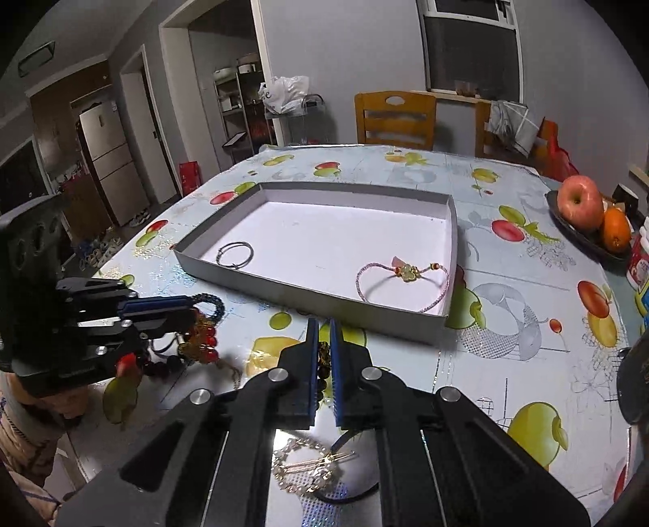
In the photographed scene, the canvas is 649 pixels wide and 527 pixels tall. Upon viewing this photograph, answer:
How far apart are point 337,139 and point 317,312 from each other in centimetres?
139.7

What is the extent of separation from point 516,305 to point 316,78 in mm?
1470

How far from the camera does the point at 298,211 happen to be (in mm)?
357

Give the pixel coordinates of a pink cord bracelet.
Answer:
[401,284]

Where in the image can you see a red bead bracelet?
(205,345)

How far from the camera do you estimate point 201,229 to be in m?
0.304

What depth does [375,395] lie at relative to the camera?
7.3cm

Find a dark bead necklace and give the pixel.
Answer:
[323,361]

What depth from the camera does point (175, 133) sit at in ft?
6.242

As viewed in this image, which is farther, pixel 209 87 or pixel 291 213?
pixel 209 87

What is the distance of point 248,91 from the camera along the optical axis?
2.003 m

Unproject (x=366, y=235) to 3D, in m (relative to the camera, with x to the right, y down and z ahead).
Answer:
(0.053, -0.036, 0.289)

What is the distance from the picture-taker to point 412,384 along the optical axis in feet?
0.496

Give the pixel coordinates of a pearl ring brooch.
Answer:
[304,466]

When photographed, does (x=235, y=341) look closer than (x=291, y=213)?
Yes

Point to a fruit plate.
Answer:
(573, 233)

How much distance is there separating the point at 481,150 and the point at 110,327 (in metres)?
1.290

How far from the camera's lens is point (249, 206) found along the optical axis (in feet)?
1.233

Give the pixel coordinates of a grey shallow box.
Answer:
[308,290]

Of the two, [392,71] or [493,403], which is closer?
[493,403]

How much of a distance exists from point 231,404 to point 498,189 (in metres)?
0.496

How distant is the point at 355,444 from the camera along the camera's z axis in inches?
4.94

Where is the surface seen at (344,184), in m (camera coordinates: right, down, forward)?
(0.031, -0.112, 0.329)
